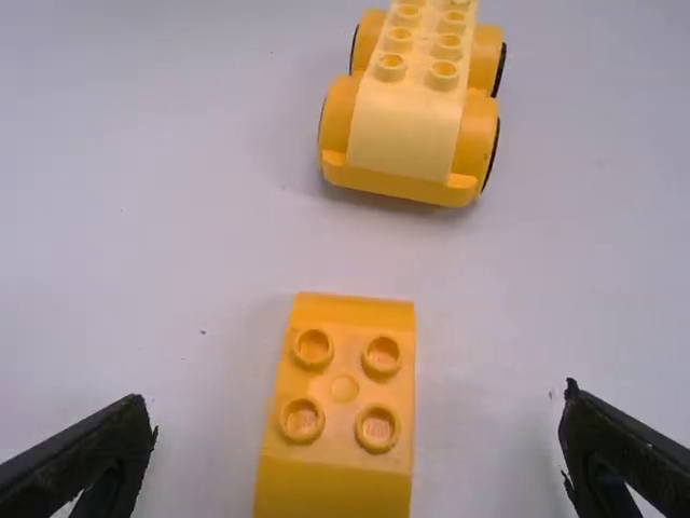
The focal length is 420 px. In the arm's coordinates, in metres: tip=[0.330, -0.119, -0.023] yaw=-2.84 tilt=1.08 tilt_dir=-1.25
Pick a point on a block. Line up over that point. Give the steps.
Block: at (345, 394)
Where the gripper would land: (356, 415)
Gap right in the image ≈ -0.003 m
Gap up in the image ≈ 0.002 m
Image right, in the arm's axes = (cos(yaw), sin(yaw)) = (cos(-2.84), sin(-2.84)) = (-0.955, -0.297)
Image up, in the arm's axes = (-sin(yaw), cos(yaw)) = (0.297, -0.955)
Move = gap right · image right + gap up · image up = -0.003 · (-0.955, -0.297) + 0.002 · (0.297, -0.955) = (0.003, -0.001) m
New position = tip + move = (0.330, -0.119) + (0.003, -0.001) = (0.333, -0.120) m
Length of the move = √(0.003² + (-0.001)²) = 0.003 m
Already lined up (within 0.02 m)? 0.003 < 0.02, so yes
